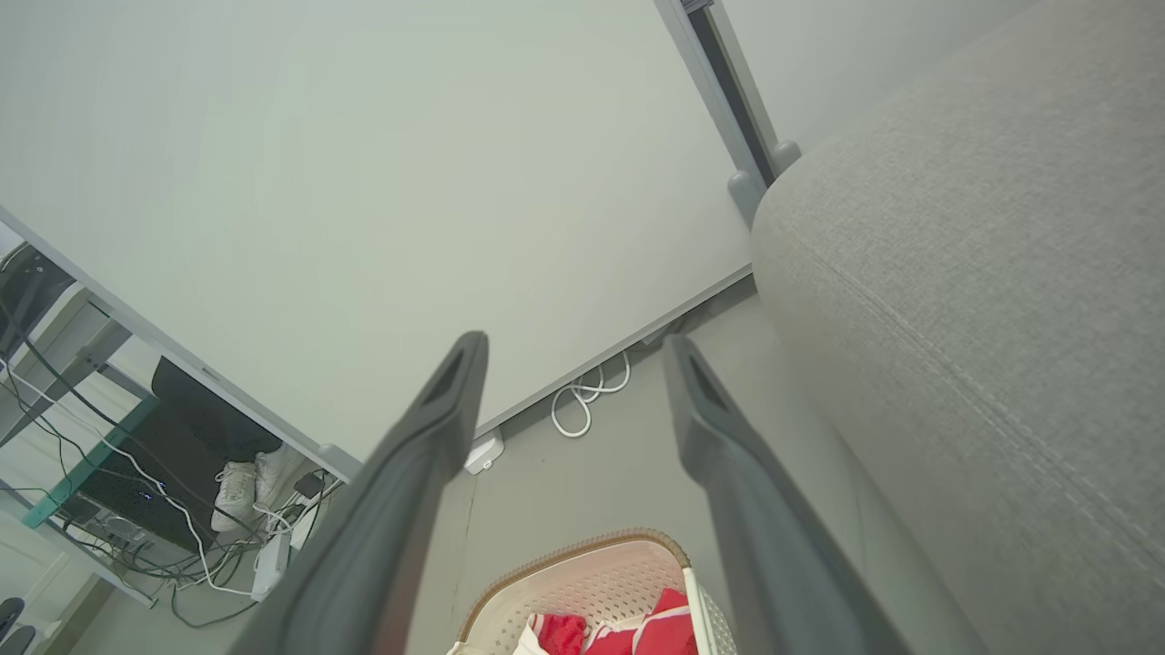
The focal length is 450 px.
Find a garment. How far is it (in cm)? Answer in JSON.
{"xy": [237, 438], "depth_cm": 145.4}
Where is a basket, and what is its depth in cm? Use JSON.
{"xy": [601, 580], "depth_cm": 51.0}
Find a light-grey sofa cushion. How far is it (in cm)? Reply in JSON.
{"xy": [960, 228], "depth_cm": 23.9}
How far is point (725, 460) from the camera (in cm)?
7.3
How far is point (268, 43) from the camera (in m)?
0.560
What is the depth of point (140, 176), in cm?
62.7
